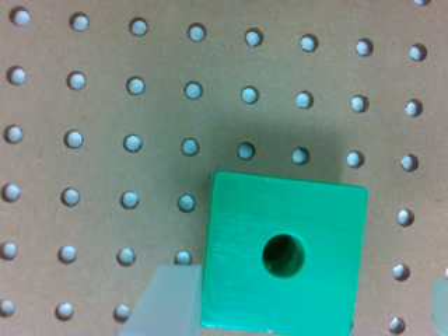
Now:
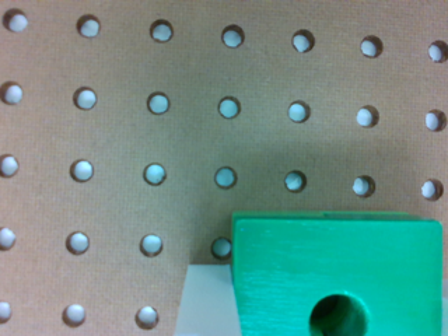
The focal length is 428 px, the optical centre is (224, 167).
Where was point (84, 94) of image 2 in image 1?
[75, 77]
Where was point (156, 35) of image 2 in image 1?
[134, 30]
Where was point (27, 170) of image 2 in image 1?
[29, 137]
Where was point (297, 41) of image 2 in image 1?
[249, 37]
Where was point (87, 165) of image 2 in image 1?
[78, 135]
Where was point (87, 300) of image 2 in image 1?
[78, 242]
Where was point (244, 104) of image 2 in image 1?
[205, 87]
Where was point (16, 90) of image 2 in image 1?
[20, 73]
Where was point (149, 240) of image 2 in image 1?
[127, 195]
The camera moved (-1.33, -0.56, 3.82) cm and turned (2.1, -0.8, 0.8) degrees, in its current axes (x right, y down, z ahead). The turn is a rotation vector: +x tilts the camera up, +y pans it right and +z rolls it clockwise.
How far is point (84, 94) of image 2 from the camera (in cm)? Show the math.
Same point in image 1: (75, 77)
Lens distortion: small
Corrected for the turn = (75, 77) rotated by (-2.1, 0.8, -0.8) degrees = (82, 96)
Disparity in x = 82 - 84 = -2 px, too small to triangulate
Estimated depth ~ 15.3 cm
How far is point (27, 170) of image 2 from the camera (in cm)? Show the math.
Same point in image 1: (29, 137)
Lens distortion: small
Corrected for the turn = (29, 137) rotated by (-2.1, 0.8, -0.8) degrees = (36, 156)
Disparity in y = 156 - 170 = -14 px
Pixels from centre = 156 - 167 = -11 px
Depth = (focal length * move down - pixels from centre * move ahead) / disparity = (428 * (-0.56) - (-11) * 3.82) / (-14) = (-239.68 - (-42.02)) / (-14) = -197.66 / (-14) = 14.1 cm
